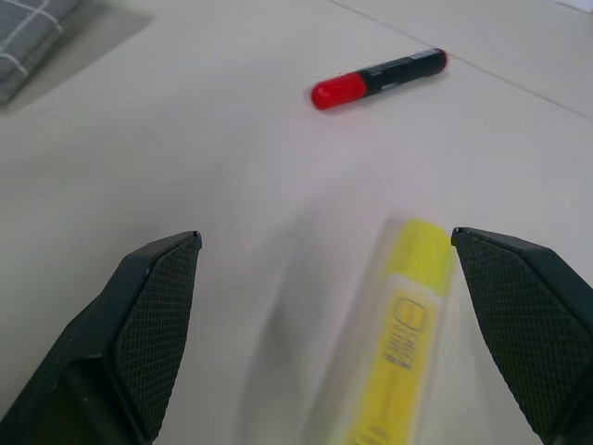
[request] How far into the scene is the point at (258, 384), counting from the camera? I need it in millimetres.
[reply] 126 mm
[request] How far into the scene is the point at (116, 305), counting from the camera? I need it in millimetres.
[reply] 62 mm
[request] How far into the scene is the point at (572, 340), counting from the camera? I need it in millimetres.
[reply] 59 mm
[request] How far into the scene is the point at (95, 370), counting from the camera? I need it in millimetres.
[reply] 55 mm
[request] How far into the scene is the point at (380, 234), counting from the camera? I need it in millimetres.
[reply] 177 mm
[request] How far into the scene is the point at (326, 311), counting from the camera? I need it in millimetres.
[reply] 148 mm
